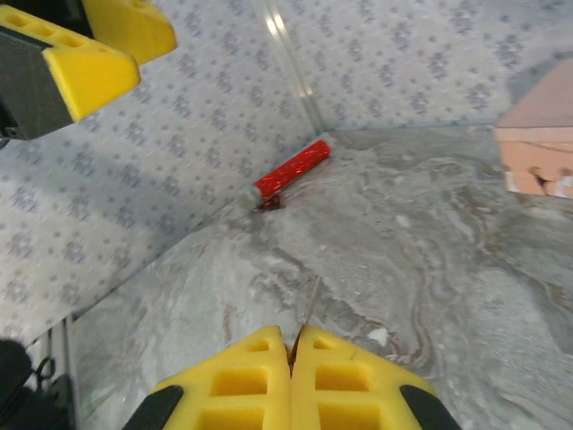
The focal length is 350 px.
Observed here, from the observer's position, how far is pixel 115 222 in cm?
72.0

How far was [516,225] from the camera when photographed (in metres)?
0.37

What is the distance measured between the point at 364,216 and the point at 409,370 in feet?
0.84

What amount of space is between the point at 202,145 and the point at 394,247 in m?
0.53

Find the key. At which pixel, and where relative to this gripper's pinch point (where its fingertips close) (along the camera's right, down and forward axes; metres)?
(312,299), offset (0.029, 0.065, 0.323)

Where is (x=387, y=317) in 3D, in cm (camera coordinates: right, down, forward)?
(9.9, 10.2, 34.9)

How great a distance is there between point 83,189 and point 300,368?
0.73 meters

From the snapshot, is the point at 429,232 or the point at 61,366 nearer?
the point at 429,232

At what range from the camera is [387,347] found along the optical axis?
322 mm

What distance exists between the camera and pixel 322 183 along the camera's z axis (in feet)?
2.19

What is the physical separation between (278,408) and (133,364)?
19.44 inches

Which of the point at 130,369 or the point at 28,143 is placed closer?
the point at 130,369

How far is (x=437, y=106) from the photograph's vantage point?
2.158 feet

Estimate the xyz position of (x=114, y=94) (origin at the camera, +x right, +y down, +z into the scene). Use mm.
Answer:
(-89, -62, 177)

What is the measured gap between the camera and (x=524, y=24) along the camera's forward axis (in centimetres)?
48.1

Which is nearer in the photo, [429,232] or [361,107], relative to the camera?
[429,232]

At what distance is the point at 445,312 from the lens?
0.32 meters

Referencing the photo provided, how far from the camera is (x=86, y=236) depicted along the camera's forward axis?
0.69 metres
